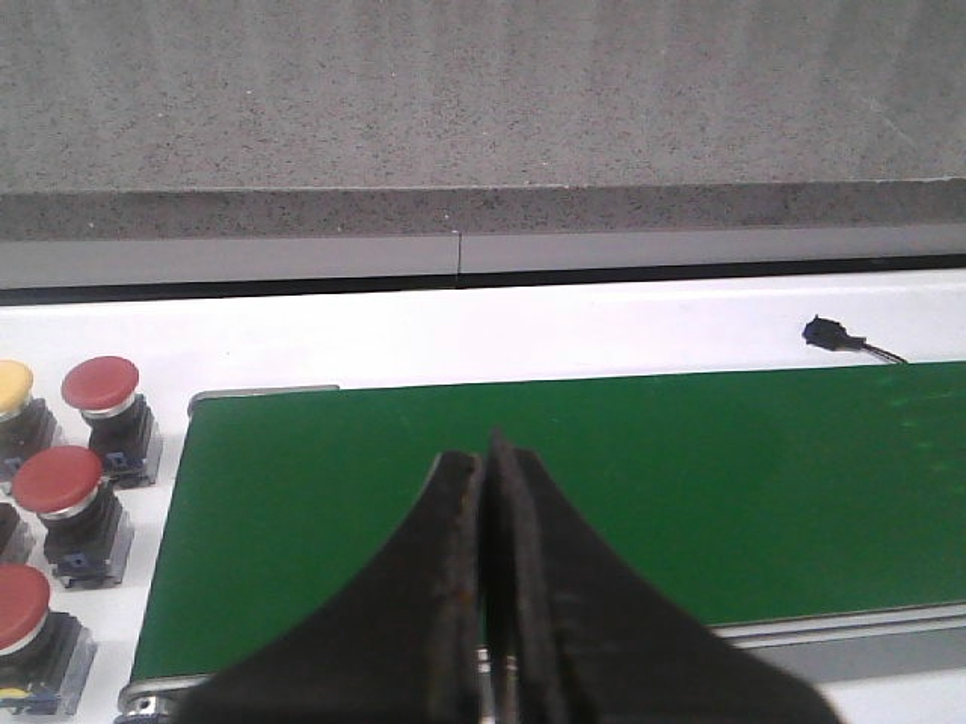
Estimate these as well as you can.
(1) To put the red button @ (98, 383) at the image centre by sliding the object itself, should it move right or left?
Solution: Right.
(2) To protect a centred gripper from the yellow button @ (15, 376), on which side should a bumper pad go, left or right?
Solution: Left.
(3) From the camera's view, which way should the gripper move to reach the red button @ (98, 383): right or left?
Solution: Left.
